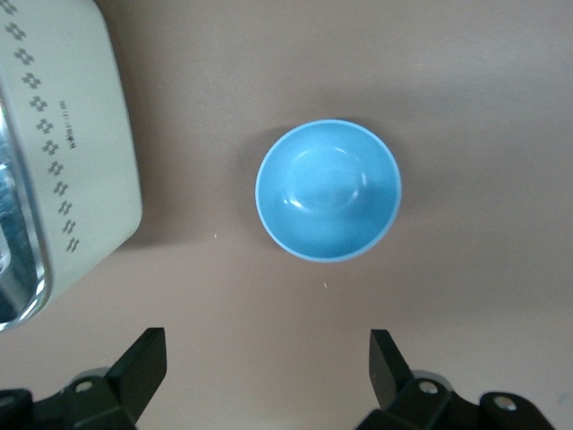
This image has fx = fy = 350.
Taking depth into account, what's the distance between the spot at pixel (200, 176) and the spot at pixel (398, 153), in metres?
About 0.212 m
Give the 3D distance separating the spot at pixel (396, 159) and the spot at pixel (495, 390). In metres, please.
About 0.348 m
What depth would a depth sensor at the camera report for the spot at pixel (495, 390), in metres?
About 0.462 m
Where along the depth axis is the spot at pixel (191, 293), counting from the camera, in metres?
About 0.410 m
